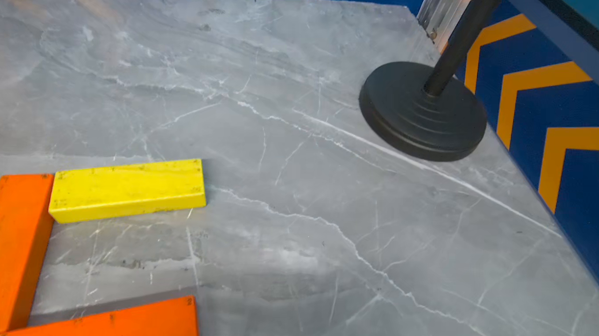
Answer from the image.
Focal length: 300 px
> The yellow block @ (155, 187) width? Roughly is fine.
Roughly 3 cm.
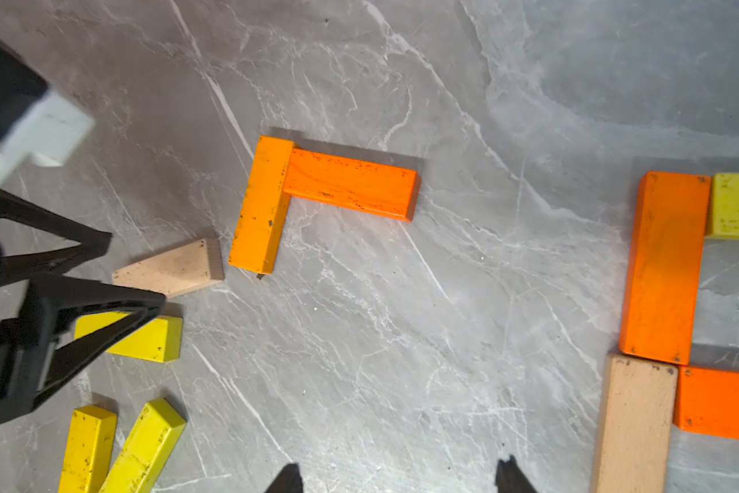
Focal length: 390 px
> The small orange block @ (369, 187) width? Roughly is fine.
Roughly 3 cm.
